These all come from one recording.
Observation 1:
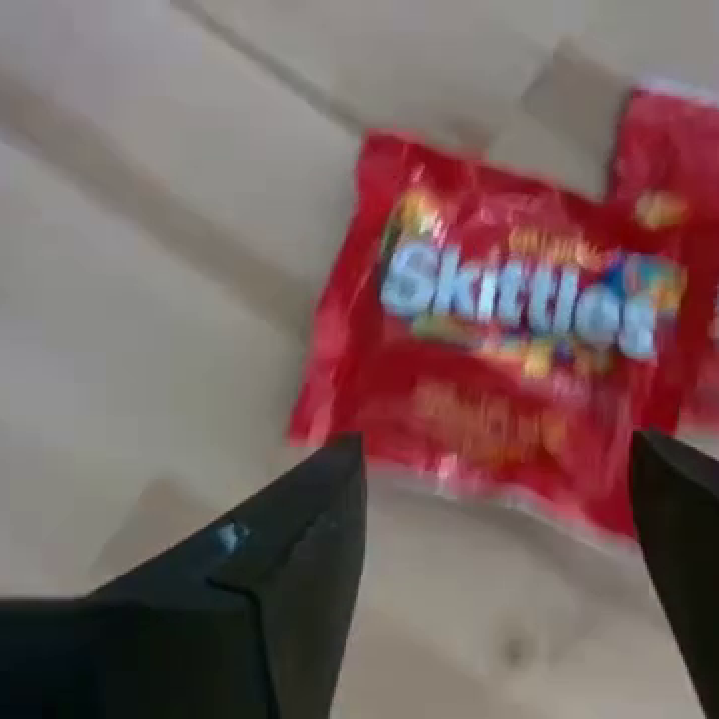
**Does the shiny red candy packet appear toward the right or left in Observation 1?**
Right

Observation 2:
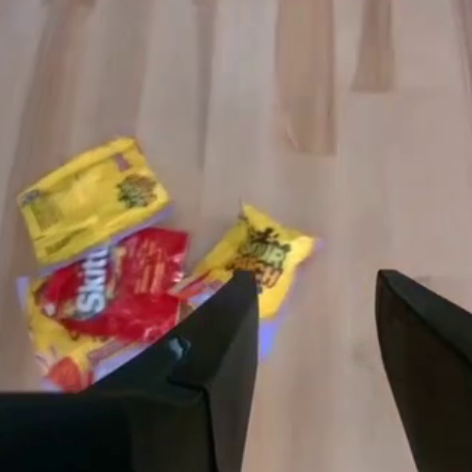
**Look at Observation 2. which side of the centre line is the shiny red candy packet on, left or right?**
Left

